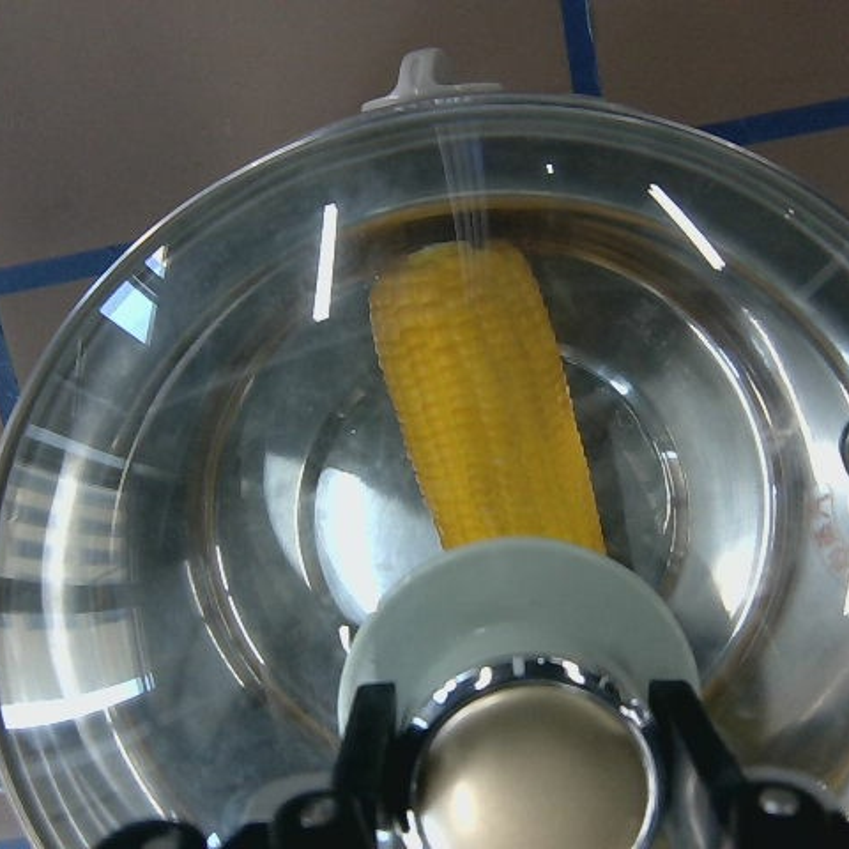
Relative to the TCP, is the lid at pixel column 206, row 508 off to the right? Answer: No
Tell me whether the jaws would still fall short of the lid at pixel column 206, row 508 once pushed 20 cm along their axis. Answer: No
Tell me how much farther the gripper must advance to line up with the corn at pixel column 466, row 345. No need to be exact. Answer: Approx. 7 cm
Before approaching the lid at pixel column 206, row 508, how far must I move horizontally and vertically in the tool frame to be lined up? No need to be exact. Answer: Left by 9 cm, up by 3 cm
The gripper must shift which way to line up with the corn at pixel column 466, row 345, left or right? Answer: Left
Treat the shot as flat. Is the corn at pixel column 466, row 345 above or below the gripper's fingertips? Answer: Above
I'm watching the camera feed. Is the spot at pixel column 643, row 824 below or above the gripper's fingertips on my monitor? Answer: Below
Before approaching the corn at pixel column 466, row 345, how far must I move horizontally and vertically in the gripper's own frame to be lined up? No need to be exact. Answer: Left by 1 cm, up by 7 cm
